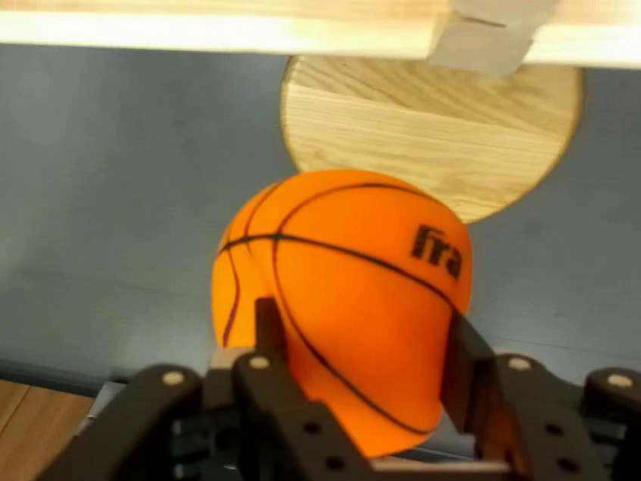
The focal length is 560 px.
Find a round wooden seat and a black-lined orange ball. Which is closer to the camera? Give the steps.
Round wooden seat: pixel (415, 129), depth ≈ 66.9 cm
Black-lined orange ball: pixel (354, 304), depth ≈ 15.0 cm
Compare the depths: 15.0 < 66.9
Answer: black-lined orange ball
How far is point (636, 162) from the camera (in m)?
1.314
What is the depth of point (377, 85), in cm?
64.6
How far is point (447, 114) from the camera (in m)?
0.646
